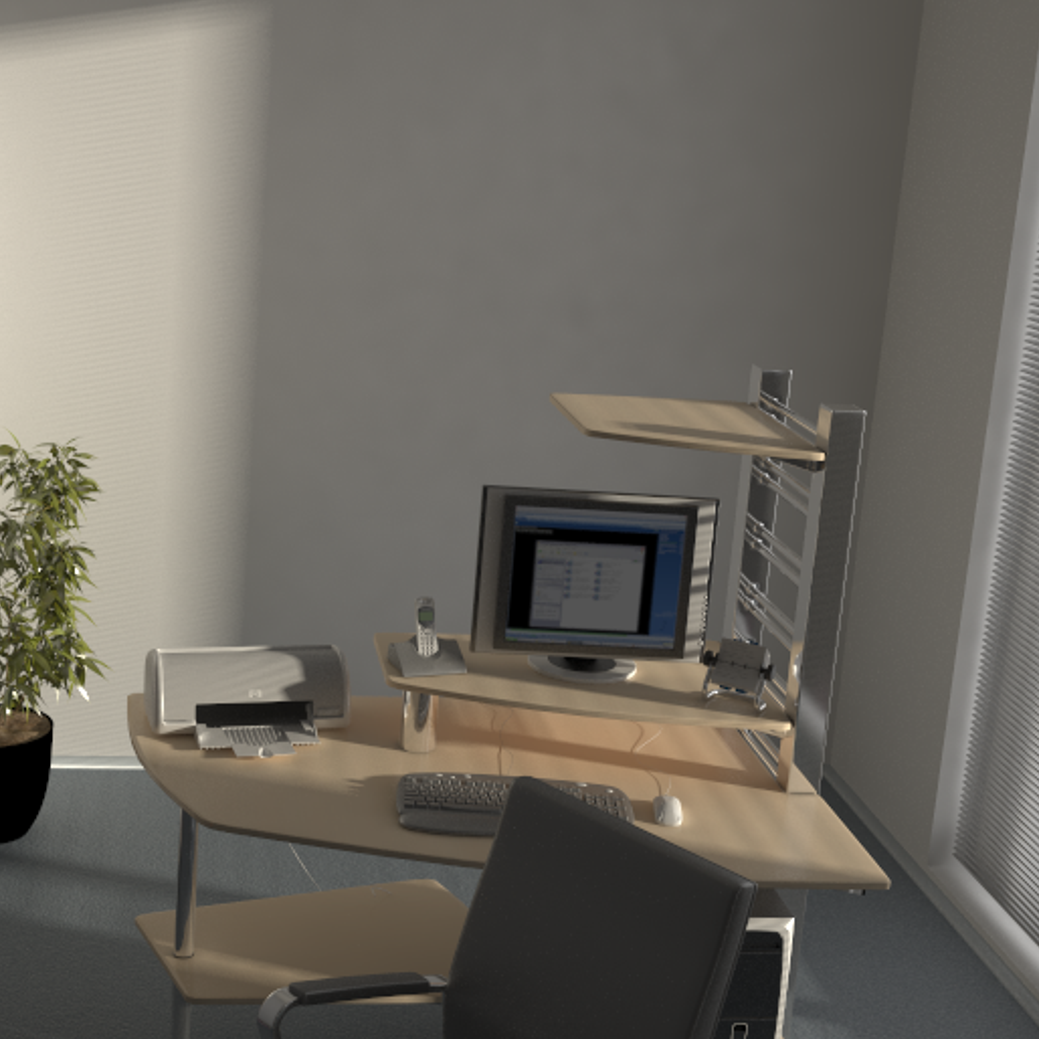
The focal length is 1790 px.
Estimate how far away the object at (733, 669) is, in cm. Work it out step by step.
Endpoints: (759, 643), (760, 711)
True size ≈ 14.7 cm
Size in the image = √((760 − 759)² + (711 − 643)²) = 68 px
Distance from the camera = focal length × true size / size in the image = 1790 × 14.7 / 68 = 387.0 cm
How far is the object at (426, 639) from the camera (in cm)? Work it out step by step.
Endpoints: (428, 596), (428, 676)
True size ≈ 17.6 cm
Size in the image = 676 − 596 = 80 px
Distance from the camera = focal length × true size / size in the image = 1790 × 17.6 / 80 = 393.8 cm
